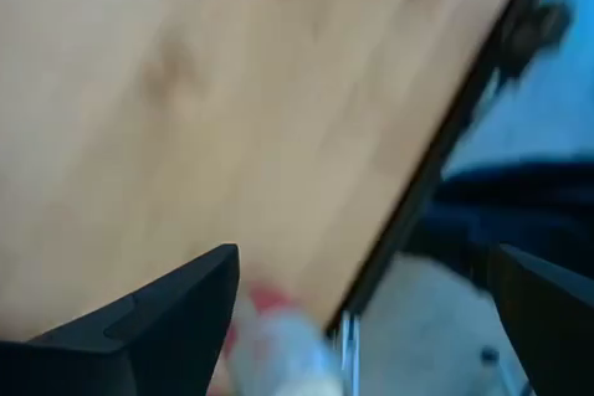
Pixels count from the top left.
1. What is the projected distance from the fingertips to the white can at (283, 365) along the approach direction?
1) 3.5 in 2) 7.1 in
1
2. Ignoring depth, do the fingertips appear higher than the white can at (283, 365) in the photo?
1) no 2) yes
2
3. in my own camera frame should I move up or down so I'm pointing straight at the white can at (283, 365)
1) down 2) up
1
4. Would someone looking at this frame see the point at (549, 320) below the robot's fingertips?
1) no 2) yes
2
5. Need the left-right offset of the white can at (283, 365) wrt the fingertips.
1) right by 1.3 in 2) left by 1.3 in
2
